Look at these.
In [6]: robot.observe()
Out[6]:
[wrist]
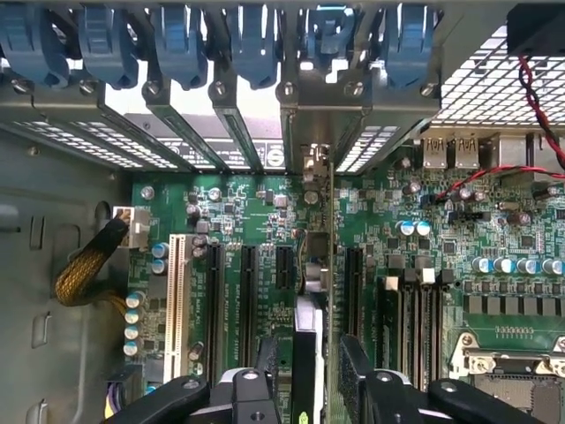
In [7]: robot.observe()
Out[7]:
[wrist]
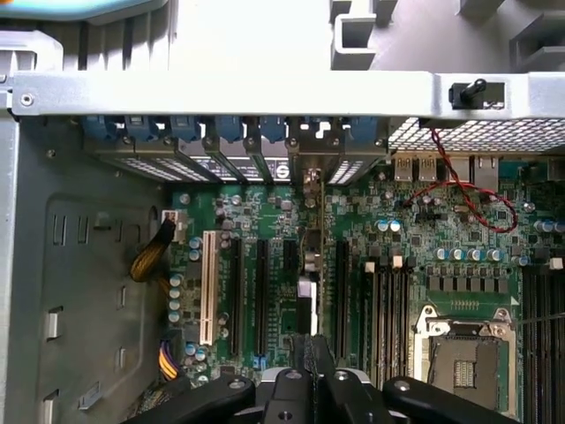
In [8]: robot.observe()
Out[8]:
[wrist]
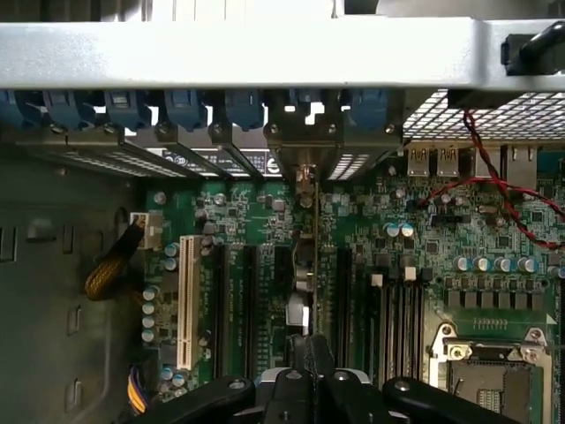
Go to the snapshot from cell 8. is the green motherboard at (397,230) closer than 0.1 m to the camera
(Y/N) N
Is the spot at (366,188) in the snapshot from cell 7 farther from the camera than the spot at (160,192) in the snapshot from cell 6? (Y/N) Y
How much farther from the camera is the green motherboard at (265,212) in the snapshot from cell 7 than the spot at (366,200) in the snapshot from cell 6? 0.067 m
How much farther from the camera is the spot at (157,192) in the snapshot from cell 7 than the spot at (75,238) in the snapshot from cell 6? 0.096 m
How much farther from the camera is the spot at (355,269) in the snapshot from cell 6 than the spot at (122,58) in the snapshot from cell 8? 0.116 m
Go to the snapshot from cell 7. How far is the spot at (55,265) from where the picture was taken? 0.157 m
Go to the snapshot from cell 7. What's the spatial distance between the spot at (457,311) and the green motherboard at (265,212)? 0.168 m
